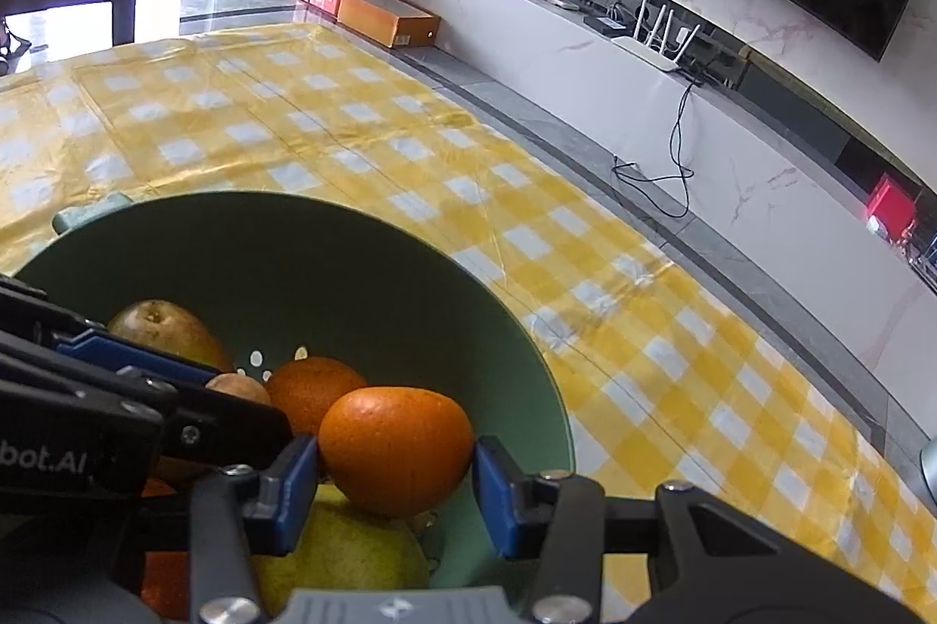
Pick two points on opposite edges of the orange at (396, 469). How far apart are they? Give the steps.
Actual span ~ 3.4 cm
Edge pixels: (396, 387), (396, 517)
Span in the image = 517 - 387 = 130 px
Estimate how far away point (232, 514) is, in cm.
8.2
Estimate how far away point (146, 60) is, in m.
0.46
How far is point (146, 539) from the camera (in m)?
0.08
